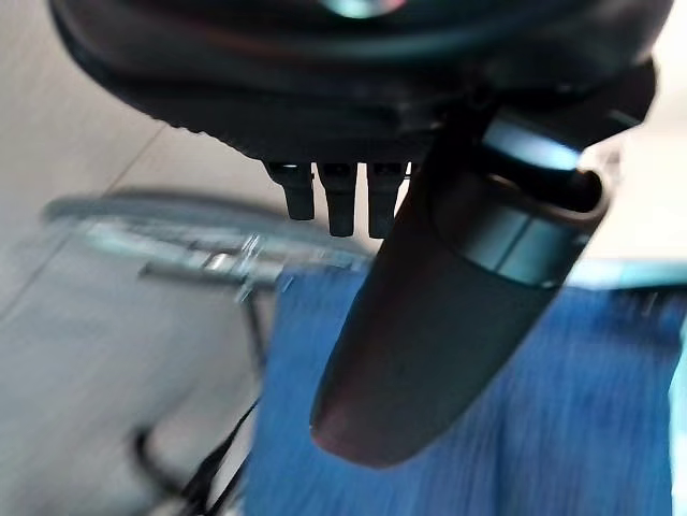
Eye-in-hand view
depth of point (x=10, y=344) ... 49.1 centimeters
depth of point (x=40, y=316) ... 52.4 centimeters
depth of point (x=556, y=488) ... 23.9 centimeters
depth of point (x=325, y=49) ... 4.5 centimeters
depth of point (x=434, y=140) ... 6.6 centimeters
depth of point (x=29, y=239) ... 51.4 centimeters
